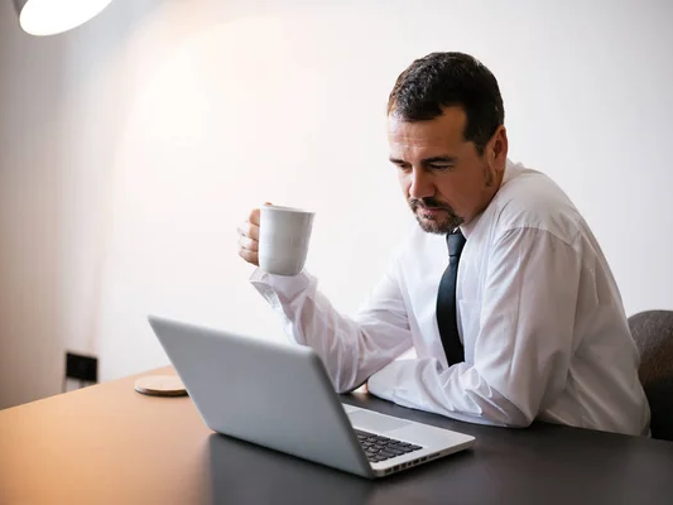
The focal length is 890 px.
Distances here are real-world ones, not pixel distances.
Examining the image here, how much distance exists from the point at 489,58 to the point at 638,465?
1442 millimetres

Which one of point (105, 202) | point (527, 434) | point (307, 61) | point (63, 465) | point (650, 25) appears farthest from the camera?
point (105, 202)

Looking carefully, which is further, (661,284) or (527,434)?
(661,284)

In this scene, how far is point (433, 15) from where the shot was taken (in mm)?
2425

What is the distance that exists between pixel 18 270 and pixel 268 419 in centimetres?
250

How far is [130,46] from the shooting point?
3.03 m

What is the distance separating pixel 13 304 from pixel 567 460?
2.73 meters

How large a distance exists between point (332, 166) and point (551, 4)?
78 centimetres

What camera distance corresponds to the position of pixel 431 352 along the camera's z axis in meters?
1.74

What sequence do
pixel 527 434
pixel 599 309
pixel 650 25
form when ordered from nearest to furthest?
pixel 527 434 < pixel 599 309 < pixel 650 25

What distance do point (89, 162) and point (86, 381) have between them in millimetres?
805

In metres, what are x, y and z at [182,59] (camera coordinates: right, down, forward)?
(-0.51, -0.63, 2.93)

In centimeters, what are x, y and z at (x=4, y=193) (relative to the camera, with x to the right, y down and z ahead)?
(-125, -22, 337)

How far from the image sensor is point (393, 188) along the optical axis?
2.52m

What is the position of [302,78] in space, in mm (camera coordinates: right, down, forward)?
(-103, -525, 2688)

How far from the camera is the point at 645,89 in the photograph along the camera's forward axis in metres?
2.12

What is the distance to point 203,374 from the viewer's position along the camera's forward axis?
1207 millimetres

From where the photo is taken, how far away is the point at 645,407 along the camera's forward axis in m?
1.56

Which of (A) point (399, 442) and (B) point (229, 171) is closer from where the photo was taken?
(A) point (399, 442)

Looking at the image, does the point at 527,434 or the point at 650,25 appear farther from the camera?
the point at 650,25

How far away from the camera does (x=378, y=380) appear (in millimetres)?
1499

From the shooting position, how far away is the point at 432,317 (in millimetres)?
1691

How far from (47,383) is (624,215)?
2230mm
